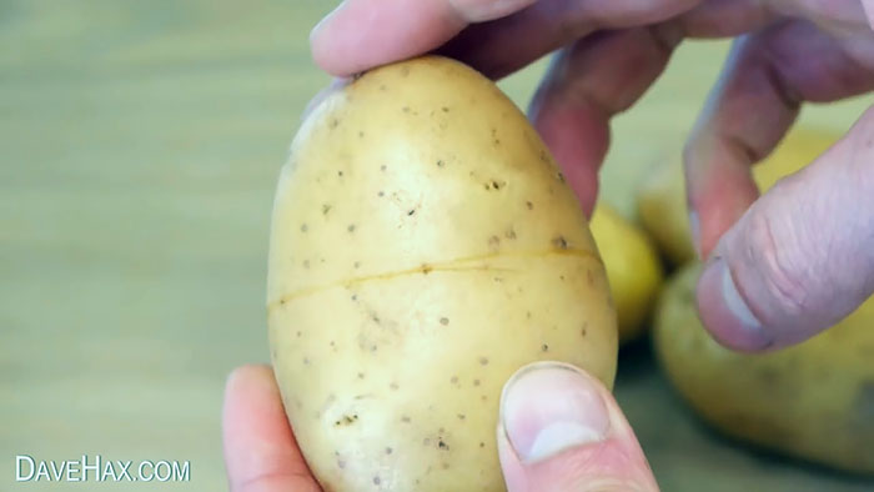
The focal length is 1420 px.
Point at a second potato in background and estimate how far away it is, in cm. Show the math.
Location: (627, 269)
Opposite edges: (608, 205), (642, 332)
Apparent size = √((642 - 608)² + (332 - 205)²) = 131 px
Real size ≈ 3.6 cm
Depth = focal length × real size / apparent size = 1420 × 3.6 / 131 = 39.0 cm
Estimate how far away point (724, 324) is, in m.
0.314
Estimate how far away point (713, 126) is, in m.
0.363
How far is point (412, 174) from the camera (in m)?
0.286
